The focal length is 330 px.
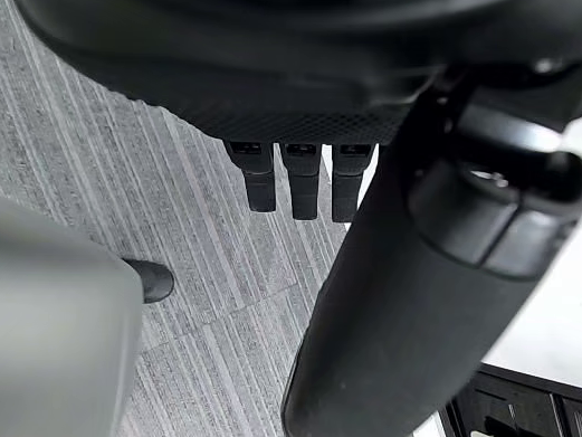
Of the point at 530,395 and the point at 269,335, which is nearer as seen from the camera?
the point at 530,395

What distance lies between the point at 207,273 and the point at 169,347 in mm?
133

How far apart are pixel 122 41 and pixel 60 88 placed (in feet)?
2.038

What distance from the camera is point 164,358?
557mm

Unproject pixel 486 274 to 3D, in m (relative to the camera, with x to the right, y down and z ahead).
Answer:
(0.025, 0.007, 0.040)

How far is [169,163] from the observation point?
603 mm

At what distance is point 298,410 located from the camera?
0.200ft

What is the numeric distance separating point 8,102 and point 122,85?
610mm

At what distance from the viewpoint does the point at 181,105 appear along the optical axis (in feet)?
0.220

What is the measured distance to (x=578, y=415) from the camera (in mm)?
383

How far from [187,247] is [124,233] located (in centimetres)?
9.5

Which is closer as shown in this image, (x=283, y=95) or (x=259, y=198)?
(x=283, y=95)

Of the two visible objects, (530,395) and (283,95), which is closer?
(283,95)

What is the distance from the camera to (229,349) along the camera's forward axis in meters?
0.600

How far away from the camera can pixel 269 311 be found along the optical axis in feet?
2.091

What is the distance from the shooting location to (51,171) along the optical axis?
0.536 m

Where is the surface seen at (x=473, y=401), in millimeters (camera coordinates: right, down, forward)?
(325, 327, 546)

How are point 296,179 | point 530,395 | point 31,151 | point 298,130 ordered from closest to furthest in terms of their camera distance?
1. point 298,130
2. point 296,179
3. point 530,395
4. point 31,151

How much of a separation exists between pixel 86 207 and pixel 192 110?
555 millimetres

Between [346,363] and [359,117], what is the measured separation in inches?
2.11

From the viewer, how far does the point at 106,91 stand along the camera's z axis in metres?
0.578

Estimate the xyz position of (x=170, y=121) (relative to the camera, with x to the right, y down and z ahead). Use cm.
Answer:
(-20.4, -16.5, 61.3)

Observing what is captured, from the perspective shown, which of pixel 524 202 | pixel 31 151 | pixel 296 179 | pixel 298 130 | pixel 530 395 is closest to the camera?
pixel 524 202
